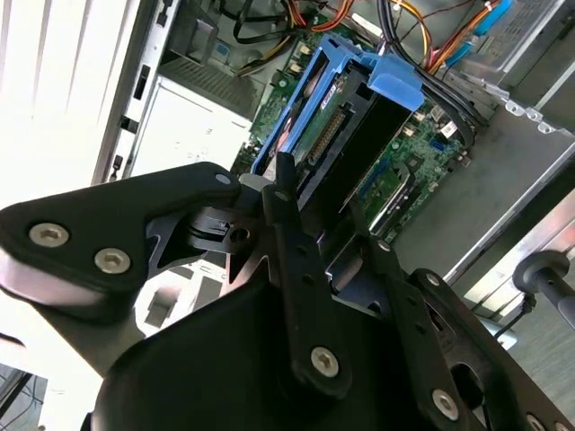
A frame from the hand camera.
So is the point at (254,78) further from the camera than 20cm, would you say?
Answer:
yes
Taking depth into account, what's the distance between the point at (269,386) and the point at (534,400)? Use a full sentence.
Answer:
The point at (269,386) and the point at (534,400) are 6.7cm apart.
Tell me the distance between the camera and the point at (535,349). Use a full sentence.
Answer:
From where the picture was taken, the point at (535,349) is about 192.2cm away.
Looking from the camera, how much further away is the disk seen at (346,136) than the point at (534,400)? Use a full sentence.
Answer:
Compared with the point at (534,400), the disk seen at (346,136) is farther from the lens by 4.6cm.
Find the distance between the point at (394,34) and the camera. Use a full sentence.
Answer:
The point at (394,34) sits 31.8cm from the camera.
